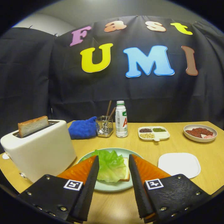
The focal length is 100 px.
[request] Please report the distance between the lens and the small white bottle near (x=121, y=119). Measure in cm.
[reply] 49.6 centimetres
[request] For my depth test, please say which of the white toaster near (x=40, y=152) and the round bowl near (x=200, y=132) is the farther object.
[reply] the round bowl
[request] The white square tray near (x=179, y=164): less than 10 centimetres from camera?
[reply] no
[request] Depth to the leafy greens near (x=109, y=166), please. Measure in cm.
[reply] 22.3 centimetres
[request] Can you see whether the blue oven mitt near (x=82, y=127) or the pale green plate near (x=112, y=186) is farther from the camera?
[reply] the blue oven mitt
